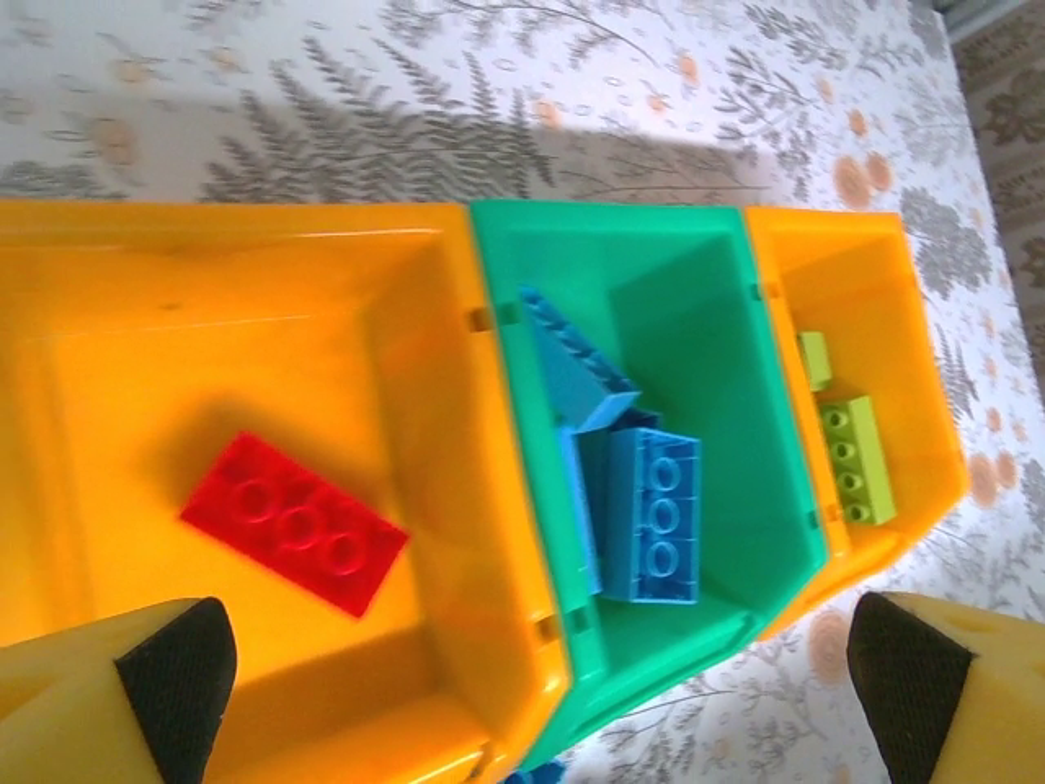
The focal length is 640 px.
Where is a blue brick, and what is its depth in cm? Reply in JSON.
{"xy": [650, 564], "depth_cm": 23.4}
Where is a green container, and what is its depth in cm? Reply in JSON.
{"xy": [655, 285], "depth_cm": 27.9}
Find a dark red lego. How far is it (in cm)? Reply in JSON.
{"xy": [258, 502], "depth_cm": 19.4}
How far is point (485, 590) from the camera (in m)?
0.189
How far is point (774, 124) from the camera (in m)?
0.405
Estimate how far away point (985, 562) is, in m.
0.449
